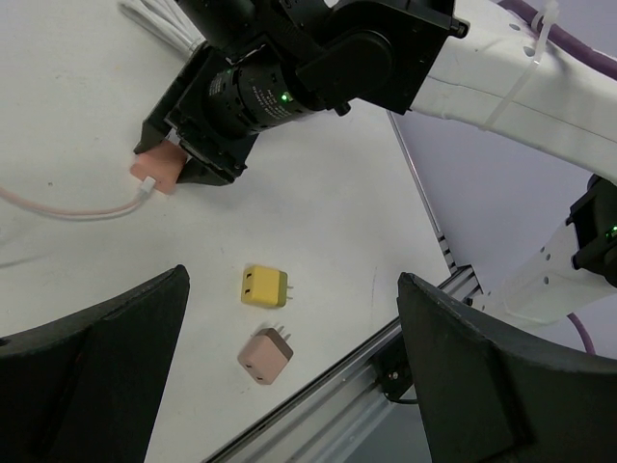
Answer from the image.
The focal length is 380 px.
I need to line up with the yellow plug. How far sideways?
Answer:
left by 43 mm
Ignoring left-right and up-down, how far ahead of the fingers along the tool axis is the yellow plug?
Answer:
139 mm
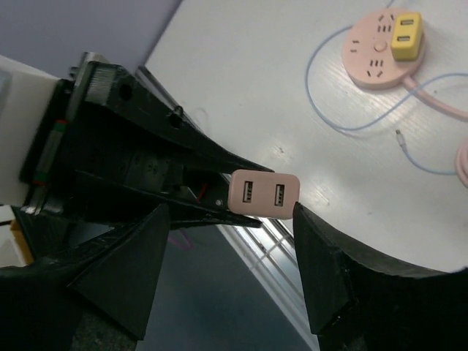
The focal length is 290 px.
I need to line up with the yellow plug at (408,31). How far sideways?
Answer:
right by 194 mm
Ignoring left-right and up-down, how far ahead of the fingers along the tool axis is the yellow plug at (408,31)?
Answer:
250 mm
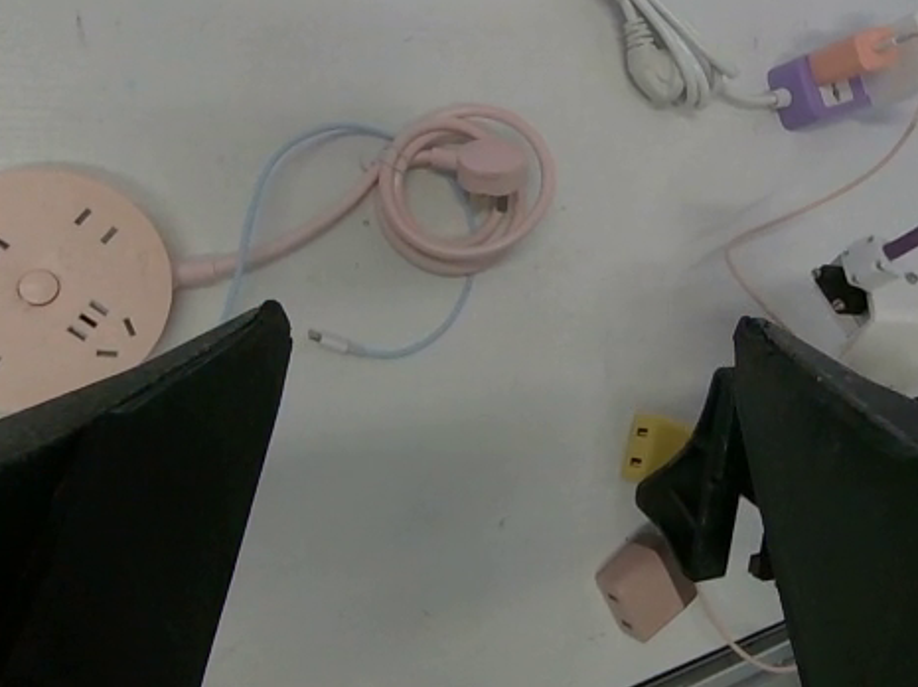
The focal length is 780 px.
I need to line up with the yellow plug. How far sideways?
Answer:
right by 74 mm
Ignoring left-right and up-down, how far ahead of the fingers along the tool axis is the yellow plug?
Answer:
118 mm
